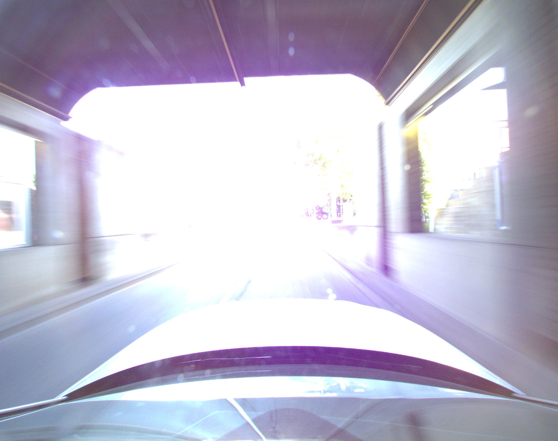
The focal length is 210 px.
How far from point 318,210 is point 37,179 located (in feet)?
165

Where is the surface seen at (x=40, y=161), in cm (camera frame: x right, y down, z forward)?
(-505, -119, 435)

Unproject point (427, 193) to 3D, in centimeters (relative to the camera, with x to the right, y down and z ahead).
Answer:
(303, -52, 438)

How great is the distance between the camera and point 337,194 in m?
24.0

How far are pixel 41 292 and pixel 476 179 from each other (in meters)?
7.52

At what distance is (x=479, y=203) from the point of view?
8.08 ft

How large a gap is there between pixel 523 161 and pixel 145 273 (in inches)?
331

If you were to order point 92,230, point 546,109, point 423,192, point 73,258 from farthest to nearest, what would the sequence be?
point 92,230
point 73,258
point 423,192
point 546,109

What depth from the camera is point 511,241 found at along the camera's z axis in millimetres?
2152

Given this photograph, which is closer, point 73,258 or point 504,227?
point 504,227

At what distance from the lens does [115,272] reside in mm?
5889

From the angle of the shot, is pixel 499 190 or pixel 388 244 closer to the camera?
pixel 499 190

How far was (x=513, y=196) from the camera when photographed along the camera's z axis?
84.2 inches

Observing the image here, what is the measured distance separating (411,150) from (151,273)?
7807 millimetres

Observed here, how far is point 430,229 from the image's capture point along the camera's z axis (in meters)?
4.21

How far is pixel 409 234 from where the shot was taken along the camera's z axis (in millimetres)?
3959

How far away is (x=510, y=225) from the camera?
215 centimetres

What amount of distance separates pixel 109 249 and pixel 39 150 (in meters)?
2.65

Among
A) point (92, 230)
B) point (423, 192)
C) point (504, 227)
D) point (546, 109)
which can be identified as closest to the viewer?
point (546, 109)

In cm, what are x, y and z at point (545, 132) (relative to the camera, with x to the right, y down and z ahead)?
(242, -79, 192)

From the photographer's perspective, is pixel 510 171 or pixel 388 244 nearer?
pixel 510 171

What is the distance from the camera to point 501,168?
221cm

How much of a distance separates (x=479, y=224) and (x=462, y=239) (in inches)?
15.0
